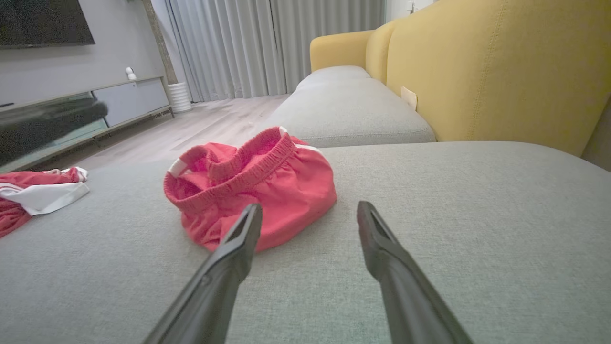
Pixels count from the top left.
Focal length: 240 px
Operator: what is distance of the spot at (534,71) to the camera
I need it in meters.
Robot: 0.452m
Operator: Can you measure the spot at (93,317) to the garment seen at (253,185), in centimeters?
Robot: 18.1cm
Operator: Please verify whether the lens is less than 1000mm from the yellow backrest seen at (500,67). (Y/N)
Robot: Y
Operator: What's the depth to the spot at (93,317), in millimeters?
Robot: 196mm
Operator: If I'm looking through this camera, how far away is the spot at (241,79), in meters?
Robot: 3.693m
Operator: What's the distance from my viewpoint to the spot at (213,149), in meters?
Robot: 0.274m
